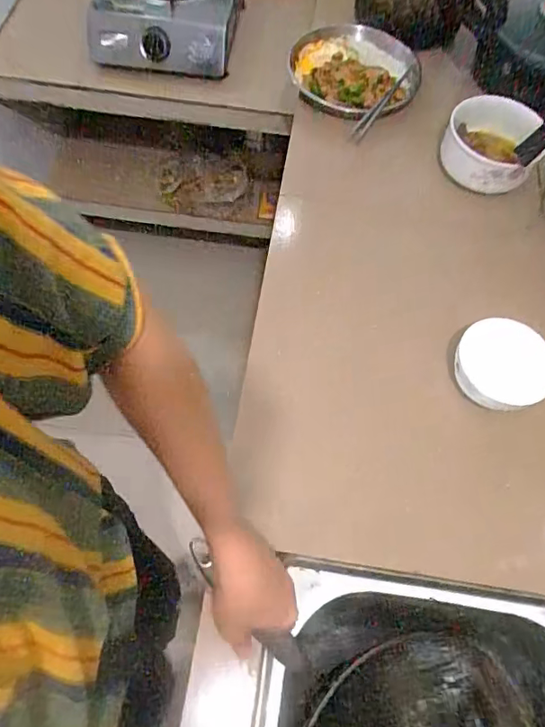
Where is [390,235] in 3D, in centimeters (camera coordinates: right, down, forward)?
(20.7, -22.4, 89.2)

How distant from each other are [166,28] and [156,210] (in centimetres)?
48.5

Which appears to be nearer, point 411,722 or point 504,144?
point 411,722

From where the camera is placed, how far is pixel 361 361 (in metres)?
0.926

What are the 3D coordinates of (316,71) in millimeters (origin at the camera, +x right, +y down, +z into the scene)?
(70, -465, 813)

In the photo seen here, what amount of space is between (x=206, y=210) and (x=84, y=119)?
0.364 meters

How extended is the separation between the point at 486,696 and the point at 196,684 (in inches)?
12.38

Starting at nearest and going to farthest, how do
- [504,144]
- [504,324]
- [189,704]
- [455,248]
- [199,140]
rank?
1. [189,704]
2. [504,324]
3. [504,144]
4. [455,248]
5. [199,140]

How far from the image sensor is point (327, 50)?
2.654 feet

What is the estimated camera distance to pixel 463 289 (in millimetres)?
847

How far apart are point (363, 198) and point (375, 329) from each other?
22.9 cm

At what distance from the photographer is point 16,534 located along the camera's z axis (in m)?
0.238

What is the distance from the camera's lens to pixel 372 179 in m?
0.861

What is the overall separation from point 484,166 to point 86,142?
1.049 m

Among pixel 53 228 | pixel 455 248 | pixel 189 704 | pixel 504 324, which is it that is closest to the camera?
pixel 53 228

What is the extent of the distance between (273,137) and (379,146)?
0.394m

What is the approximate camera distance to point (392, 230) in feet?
2.913

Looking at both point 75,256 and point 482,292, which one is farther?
point 482,292

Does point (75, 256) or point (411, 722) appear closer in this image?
point (75, 256)

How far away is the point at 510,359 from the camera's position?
0.592 m

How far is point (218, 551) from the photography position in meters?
0.428

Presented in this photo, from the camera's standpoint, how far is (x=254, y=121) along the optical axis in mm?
1068

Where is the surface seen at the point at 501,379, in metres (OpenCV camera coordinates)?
(0.267, 0.018, 0.593)
